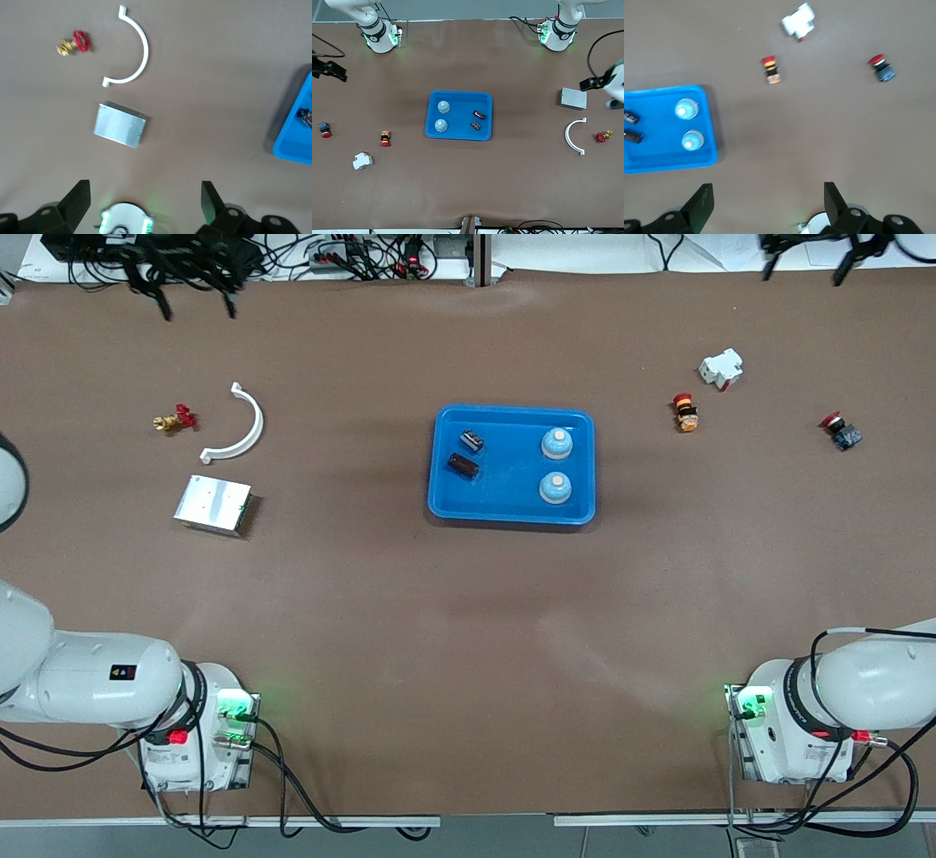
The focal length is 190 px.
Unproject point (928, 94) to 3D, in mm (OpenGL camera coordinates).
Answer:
(463, 72, -589)

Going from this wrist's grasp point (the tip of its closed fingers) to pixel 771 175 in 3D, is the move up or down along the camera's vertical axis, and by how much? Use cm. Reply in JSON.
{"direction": "down", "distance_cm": 13.9}

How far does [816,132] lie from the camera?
0.615 metres

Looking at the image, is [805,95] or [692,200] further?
[805,95]

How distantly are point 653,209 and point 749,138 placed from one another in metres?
0.457

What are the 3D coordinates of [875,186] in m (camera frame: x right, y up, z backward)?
(0.336, -0.247, -0.669)

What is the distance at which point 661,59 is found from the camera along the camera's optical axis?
1.819 feet

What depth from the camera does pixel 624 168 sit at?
61.5cm

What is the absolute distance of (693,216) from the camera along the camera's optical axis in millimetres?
116

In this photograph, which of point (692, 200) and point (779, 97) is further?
point (779, 97)

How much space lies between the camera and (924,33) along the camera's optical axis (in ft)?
1.783

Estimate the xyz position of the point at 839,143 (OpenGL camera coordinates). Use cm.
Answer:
(19.4, -8.4, -62.5)

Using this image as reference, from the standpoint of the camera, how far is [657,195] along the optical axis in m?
0.671

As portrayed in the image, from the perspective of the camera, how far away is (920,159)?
643 millimetres

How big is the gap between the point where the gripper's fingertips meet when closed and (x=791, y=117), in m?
0.445

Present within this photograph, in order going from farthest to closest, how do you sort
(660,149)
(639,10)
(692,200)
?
(660,149), (639,10), (692,200)

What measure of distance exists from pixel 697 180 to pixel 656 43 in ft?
1.499

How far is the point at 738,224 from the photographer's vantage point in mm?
703

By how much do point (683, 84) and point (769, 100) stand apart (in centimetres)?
26.7

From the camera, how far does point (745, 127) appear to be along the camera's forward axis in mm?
610

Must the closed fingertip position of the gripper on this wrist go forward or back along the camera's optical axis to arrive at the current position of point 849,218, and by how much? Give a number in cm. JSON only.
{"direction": "back", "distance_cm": 6.4}

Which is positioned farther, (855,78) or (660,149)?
(660,149)

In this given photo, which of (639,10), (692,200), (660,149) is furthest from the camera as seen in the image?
(660,149)

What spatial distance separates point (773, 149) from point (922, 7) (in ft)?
1.978

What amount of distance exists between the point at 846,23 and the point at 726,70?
0.375 m

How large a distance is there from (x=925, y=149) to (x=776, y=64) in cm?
57.4

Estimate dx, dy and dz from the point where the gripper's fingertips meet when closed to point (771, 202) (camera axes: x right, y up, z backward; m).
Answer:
(-0.024, -0.245, -0.515)
